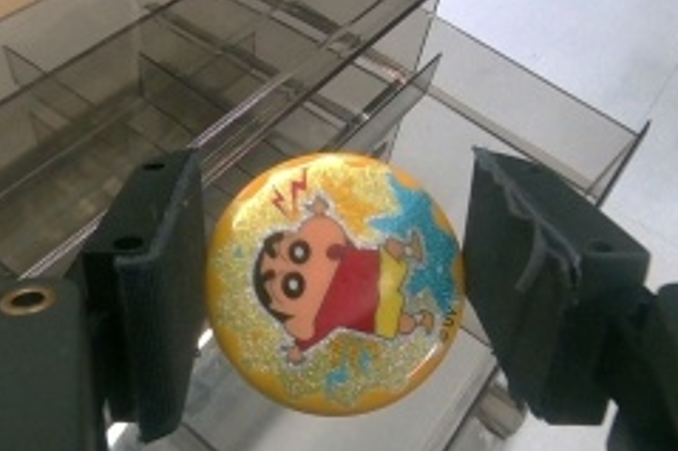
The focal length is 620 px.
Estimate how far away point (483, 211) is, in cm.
10.3
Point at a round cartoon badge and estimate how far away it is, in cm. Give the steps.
Location: (333, 262)
Edge pixels: (334, 154), (334, 412)
Apparent size = 412 - 154 = 258 px
Actual size ≈ 4.0 cm
Distance from the camera = focal length * actual size / apparent size = 620 * 4.0 / 258 = 9.6 cm
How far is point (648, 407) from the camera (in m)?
0.074
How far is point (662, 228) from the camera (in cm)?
28.9
